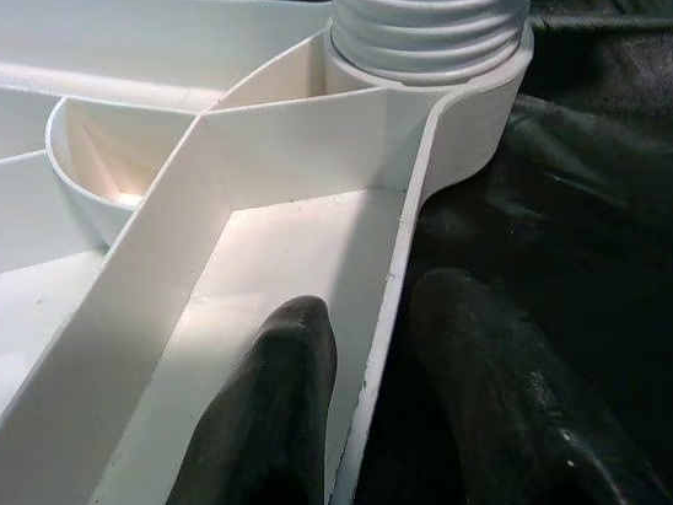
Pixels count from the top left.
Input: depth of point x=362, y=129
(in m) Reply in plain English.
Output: Point x=362, y=129 appears at a camera distance of 0.144 m.
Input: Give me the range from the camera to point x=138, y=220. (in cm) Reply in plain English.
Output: In this image, the depth of point x=138, y=220 is roughly 12.5 cm.
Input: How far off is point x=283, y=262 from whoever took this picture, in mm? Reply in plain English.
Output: The camera is separated from point x=283, y=262 by 148 mm.
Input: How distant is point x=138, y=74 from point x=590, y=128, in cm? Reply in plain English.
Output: The actual distance between point x=590, y=128 and point x=138, y=74 is close to 18.1 cm.
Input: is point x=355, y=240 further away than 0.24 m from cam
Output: no
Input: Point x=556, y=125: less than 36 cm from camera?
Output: yes
